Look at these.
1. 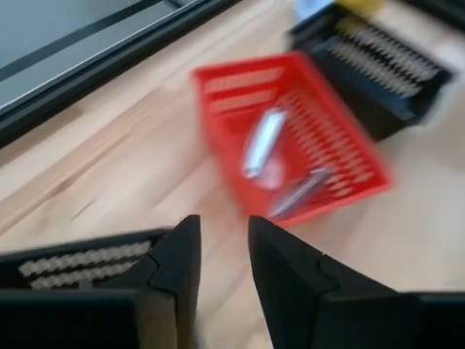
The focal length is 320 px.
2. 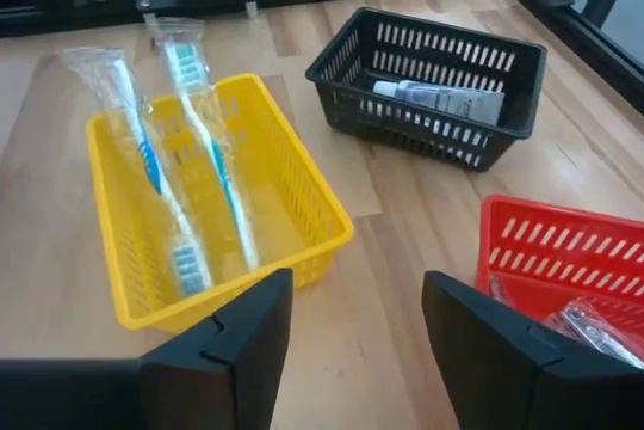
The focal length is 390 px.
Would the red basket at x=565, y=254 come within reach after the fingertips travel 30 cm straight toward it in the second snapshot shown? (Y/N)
Y.
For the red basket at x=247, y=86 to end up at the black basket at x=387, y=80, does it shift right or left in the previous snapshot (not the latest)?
Right.
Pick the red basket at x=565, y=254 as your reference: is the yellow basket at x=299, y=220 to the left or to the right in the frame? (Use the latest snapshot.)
Left.
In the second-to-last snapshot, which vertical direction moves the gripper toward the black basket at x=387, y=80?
Up.
